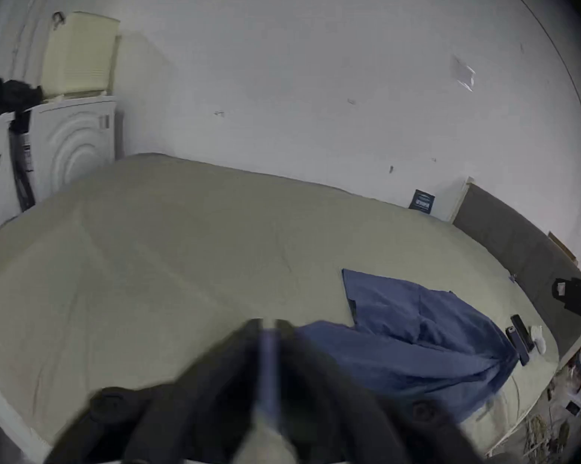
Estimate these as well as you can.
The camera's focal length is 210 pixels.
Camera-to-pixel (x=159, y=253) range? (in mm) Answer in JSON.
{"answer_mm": 359}
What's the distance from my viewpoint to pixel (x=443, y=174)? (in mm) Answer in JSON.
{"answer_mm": 1104}
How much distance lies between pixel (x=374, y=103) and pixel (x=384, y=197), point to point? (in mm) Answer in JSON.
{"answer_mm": 540}
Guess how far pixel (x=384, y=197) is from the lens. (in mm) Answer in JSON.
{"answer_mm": 1181}
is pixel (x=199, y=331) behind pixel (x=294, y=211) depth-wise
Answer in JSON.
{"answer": false}
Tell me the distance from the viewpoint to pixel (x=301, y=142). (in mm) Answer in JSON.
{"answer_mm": 1019}
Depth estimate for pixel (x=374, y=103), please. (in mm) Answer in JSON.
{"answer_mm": 913}
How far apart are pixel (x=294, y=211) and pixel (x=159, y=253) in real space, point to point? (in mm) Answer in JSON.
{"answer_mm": 436}
